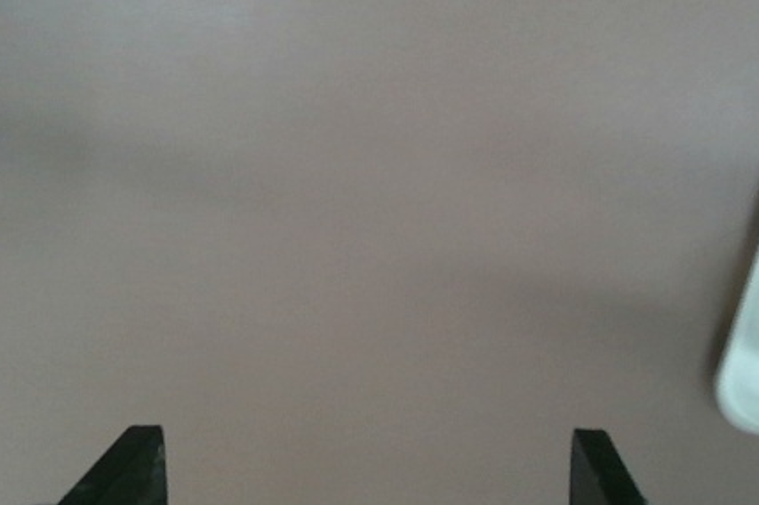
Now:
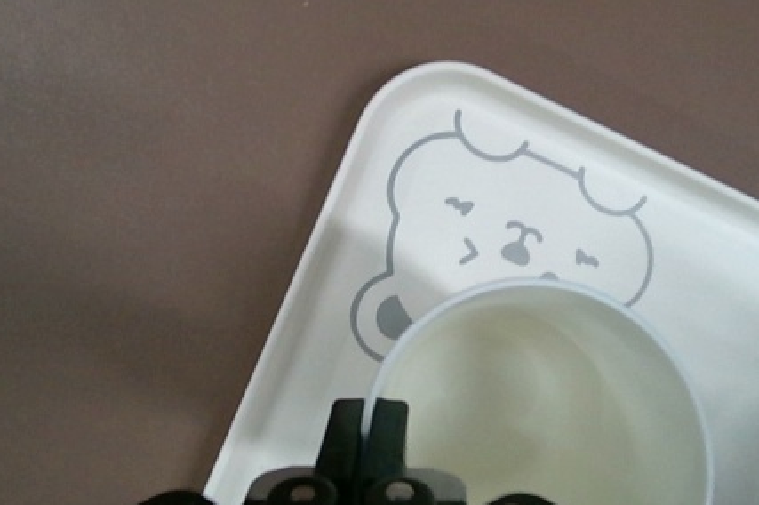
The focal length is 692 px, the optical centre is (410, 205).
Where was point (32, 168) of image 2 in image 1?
[623, 184]
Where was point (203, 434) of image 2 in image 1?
[721, 302]
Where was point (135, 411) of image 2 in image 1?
[687, 295]
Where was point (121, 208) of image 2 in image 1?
[669, 197]
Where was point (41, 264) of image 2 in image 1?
[633, 230]
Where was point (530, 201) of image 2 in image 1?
out of view
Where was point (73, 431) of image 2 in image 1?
[658, 308]
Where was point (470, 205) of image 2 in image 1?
out of view
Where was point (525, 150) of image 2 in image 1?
out of view
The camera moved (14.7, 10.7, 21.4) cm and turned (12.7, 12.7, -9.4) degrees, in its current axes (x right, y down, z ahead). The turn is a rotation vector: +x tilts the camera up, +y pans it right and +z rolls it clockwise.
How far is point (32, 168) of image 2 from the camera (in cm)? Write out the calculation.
In image 1: (623, 184)
Lens distortion: small
With the camera's turn undone = (623, 184) rotated by (-12.7, -12.7, 9.4) degrees = (454, 359)
Shift in x = 454 − 32 = 422 px
Pixels from centre = 454 − 410 = 44 px
Depth = (focal length × move right − pixels from centre × move ahead) / shift = (692 × 14.7 − 44 × 21.4) / 422 = (10172.4 − 941.6) / 422 = 9230.8 / 422 = 21.9 cm
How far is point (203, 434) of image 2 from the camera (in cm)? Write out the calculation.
In image 1: (721, 302)
Lens distortion: small
With the camera's turn undone = (721, 302) rotated by (-12.7, -12.7, 9.4) degrees = (532, 491)
Shift in x = 532 − 203 = 329 px
Pixels from centre = 532 − 410 = 122 px
Depth = (focal length × move right − pixels from centre × move ahead) / shift = (692 × 14.7 − 122 × 21.4) / 329 = (10172.4 − 2610.8) / 329 = 7561.6 / 329 = 23.0 cm
